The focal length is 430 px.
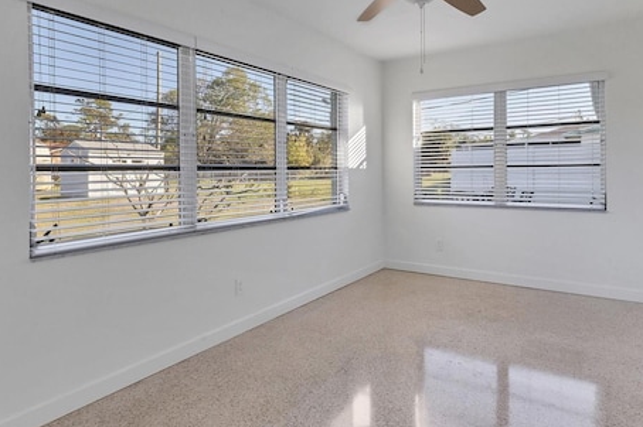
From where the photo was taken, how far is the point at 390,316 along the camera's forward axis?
145 inches

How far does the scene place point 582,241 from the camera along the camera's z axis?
13.4ft

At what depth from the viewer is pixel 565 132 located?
409 centimetres

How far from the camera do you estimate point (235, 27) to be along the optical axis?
3215 mm

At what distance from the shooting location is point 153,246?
276 cm

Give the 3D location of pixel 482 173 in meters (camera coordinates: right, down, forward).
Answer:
(1.79, -0.45, 4.63)

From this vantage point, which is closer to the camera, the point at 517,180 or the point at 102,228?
the point at 102,228

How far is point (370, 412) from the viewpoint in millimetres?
2267

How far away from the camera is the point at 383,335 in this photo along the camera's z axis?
10.7 feet

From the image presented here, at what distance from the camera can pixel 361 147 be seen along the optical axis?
191 inches

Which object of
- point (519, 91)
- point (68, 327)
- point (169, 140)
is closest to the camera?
point (68, 327)

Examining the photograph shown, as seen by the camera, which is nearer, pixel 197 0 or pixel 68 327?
pixel 68 327

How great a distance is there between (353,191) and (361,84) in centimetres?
124

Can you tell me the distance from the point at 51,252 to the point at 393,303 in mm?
2749

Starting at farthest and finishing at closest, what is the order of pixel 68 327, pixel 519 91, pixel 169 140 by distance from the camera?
pixel 519 91
pixel 169 140
pixel 68 327

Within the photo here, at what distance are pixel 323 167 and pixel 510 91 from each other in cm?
213

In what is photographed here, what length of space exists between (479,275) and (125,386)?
3.55 m

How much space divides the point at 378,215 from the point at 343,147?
1.09m

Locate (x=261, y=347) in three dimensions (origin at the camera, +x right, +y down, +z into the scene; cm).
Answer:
(-42, 94, 313)

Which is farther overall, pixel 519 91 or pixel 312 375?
pixel 519 91

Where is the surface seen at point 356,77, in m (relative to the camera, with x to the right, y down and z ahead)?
(0.39, -1.53, 4.67)

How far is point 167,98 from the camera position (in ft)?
9.30

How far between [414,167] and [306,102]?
1.66m
